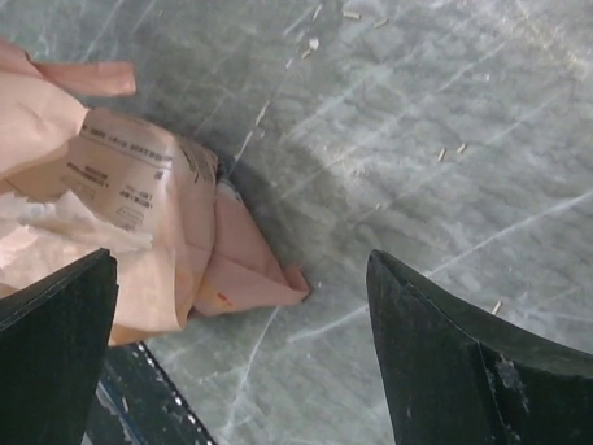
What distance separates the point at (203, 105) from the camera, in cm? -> 33.7 centimeters
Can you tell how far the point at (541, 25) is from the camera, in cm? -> 22.2 centimeters
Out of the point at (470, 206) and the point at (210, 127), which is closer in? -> the point at (470, 206)
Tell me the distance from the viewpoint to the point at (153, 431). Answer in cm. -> 38.7 centimeters
